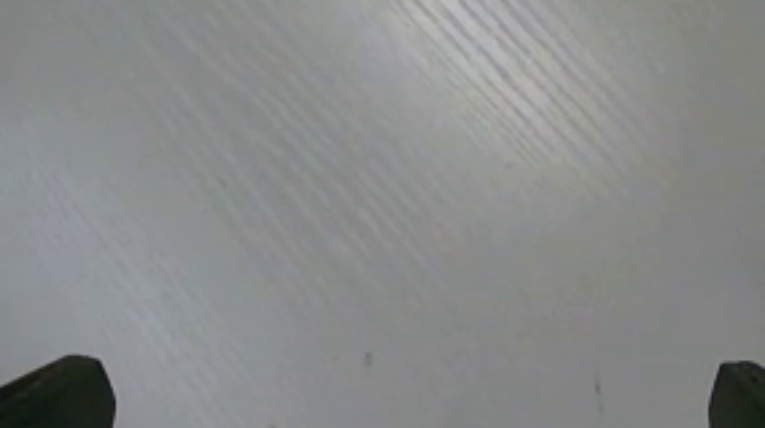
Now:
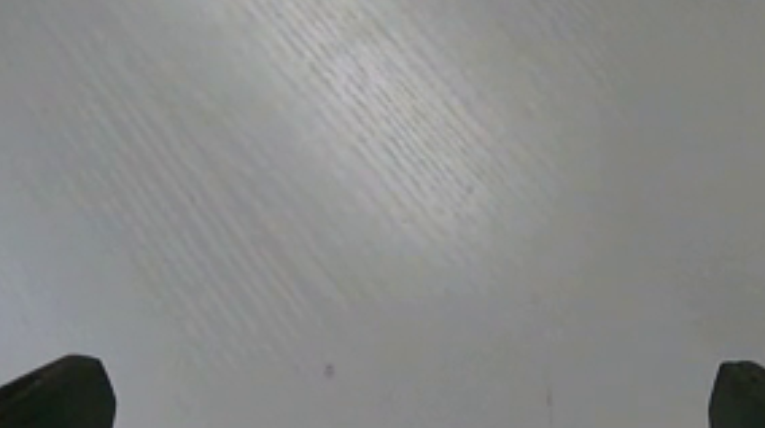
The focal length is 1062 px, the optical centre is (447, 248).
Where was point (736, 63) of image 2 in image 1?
out of view
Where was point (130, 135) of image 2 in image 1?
[158, 121]
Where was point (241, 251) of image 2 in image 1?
[274, 238]
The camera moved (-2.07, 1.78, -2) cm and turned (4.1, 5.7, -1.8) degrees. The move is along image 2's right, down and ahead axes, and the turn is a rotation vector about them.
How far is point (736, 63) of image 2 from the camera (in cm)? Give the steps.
In image 1: out of view, so can't triangulate
Estimated depth ≈ 34.0 cm
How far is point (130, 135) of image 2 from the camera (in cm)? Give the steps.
In image 1: (158, 121)
Lens distortion: small
Without the rotation = (158, 121) rotated by (-4.1, -5.7, 1.8) degrees = (46, 184)
Disparity in x = 46 - 130 = -84 px
Pixels from centre = 46 - 447 = -401 px
Depth = (focal length · move right - pixels from centre · move ahead) / disparity = (1062 · (-2.07) - (-401) · (-2)) / (-84) = (-2198.34 - 802) / (-84) = -3000.34 / (-84) = 35.7 cm
